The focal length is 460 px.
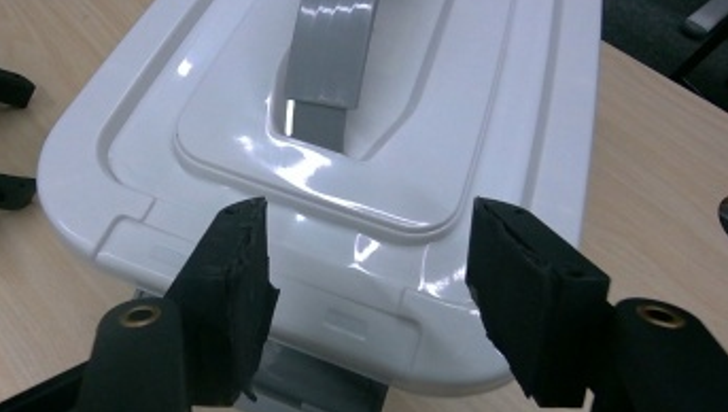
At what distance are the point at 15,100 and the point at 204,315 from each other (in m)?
0.32

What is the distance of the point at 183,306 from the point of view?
0.07m

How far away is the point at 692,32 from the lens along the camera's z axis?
143.7 cm

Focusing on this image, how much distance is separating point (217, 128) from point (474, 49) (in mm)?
99

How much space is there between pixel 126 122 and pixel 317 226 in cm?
7.6

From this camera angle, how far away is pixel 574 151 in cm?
15.4

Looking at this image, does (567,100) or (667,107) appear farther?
(667,107)

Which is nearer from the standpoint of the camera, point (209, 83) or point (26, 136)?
point (209, 83)

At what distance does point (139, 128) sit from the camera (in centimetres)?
15.0

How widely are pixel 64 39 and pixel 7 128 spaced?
0.09m

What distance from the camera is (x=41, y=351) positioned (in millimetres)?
230

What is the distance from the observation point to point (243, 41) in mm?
167

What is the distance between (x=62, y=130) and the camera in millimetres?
140

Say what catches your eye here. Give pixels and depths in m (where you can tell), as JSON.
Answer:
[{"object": "grey latch", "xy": [325, 393]}, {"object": "box lid", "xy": [198, 107], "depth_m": 0.151}]

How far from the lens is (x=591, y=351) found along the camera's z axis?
7.3 centimetres

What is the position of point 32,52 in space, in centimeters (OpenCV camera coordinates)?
(-25.1, -11.7, 32.7)

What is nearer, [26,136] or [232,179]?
[232,179]

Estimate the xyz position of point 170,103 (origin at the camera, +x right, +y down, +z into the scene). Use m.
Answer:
(-0.068, -0.036, 0.156)
